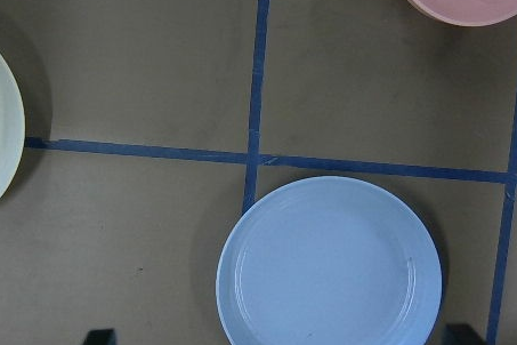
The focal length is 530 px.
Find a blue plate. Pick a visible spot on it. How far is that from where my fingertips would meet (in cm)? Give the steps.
Where the fingertips would meet: at (275, 338), depth ≈ 16.0 cm
Blue plate: at (329, 278), depth ≈ 49.4 cm
Ahead = object depth − fingertip depth = 49.4 − 16.0 = 33.4 cm
Right of the fingertips ≈ 7.5 cm
Down from the fingertips ≈ 6.4 cm
Total distance = √(ahead² + right² + down²) = √(33.4² + 7.5² + 6.4²) = 34.8 cm
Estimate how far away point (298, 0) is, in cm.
47.8
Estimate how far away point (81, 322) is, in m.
0.500
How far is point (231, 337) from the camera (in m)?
0.481
